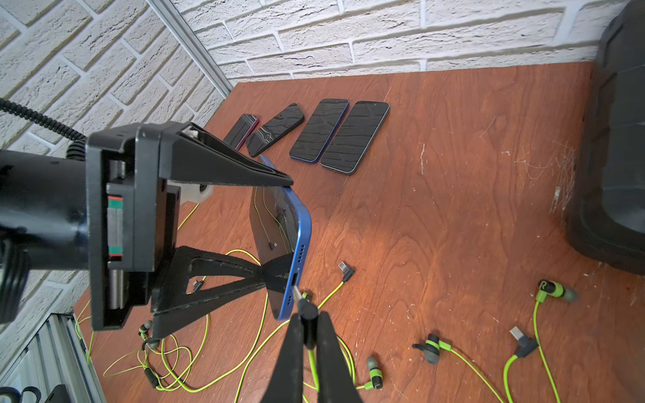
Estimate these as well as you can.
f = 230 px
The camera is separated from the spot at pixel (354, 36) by 43.3 cm.
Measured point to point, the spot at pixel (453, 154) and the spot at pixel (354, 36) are 28.5 cm apart.
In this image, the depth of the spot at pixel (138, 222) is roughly 11.1 cm.
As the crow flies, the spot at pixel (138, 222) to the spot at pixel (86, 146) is 3.7 cm.
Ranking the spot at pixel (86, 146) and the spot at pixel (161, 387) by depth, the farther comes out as the spot at pixel (161, 387).
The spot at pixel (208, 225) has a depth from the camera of 45.2 cm.
